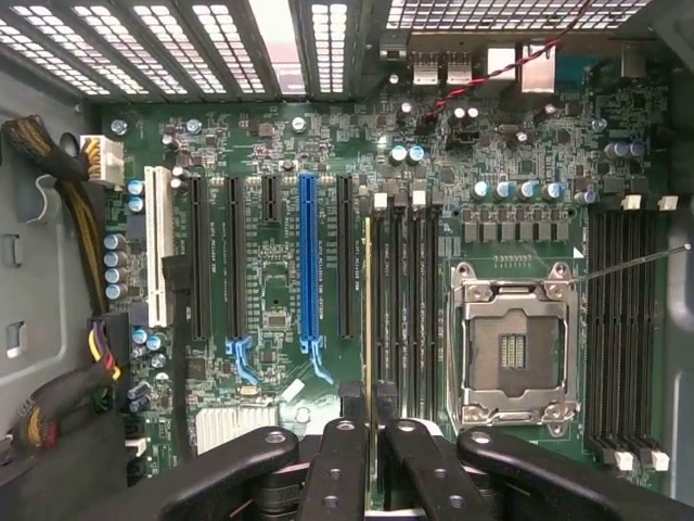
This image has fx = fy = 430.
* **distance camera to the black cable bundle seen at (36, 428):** 173mm
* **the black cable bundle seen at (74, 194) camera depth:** 212mm
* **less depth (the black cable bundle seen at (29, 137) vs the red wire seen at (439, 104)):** the black cable bundle
